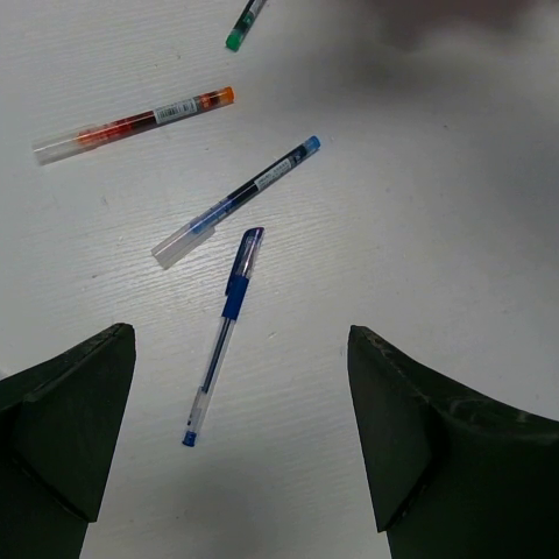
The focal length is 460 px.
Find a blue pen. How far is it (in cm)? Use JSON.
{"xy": [242, 270], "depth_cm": 30.6}
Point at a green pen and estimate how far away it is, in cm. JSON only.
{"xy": [234, 37], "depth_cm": 33.1}
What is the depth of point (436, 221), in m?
0.33
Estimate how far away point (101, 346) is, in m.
0.12
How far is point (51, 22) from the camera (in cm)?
32.4
